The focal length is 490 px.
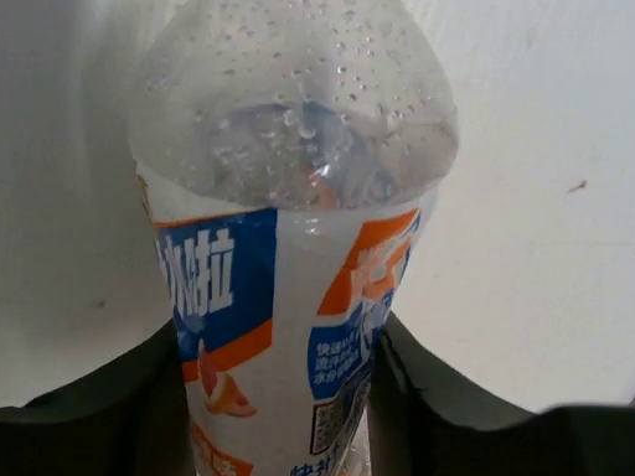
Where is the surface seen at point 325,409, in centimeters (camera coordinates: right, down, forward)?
(0.2, 3.8, 10.7)

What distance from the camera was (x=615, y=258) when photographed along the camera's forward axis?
243mm

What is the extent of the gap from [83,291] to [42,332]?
0.018 metres

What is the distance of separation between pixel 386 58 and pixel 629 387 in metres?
0.297

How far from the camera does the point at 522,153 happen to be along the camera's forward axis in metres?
0.186

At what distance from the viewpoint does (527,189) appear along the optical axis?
19.6 centimetres

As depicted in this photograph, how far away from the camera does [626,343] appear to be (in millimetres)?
290

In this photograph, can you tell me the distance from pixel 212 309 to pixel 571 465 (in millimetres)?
65

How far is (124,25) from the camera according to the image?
0.385ft

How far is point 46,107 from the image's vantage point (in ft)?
0.389

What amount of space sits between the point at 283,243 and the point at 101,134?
73 mm

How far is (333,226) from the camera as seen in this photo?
0.269 feet

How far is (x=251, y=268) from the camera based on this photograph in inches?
3.24

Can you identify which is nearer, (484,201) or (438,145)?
(438,145)

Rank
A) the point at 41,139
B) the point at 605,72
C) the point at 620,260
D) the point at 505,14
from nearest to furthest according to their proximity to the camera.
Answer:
the point at 41,139
the point at 505,14
the point at 605,72
the point at 620,260

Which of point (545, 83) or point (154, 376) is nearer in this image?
point (154, 376)

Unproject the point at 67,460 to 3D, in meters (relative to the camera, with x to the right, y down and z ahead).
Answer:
(-0.028, 0.025, 0.052)
